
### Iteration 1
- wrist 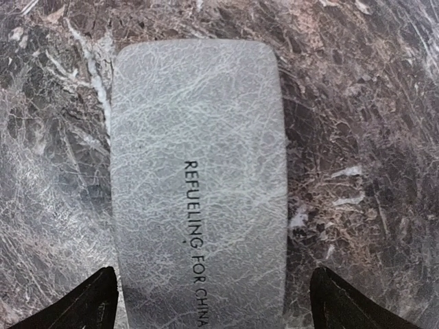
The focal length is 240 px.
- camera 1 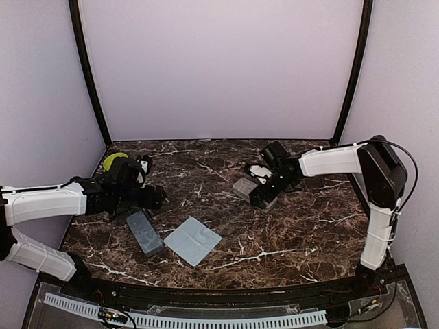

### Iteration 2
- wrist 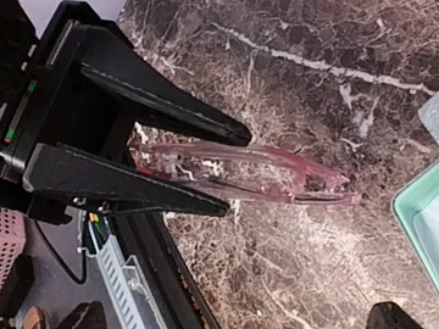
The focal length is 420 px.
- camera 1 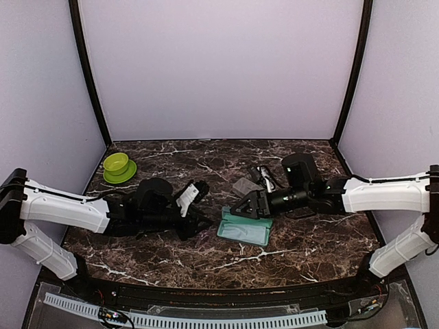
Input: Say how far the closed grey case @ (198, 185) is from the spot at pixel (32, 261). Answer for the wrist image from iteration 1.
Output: 122mm.
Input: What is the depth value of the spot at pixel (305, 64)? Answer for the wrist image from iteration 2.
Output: 310mm.
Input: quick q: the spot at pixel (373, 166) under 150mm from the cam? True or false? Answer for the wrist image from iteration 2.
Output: False.
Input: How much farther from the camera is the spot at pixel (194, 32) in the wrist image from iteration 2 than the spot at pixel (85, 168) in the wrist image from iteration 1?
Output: 328mm.
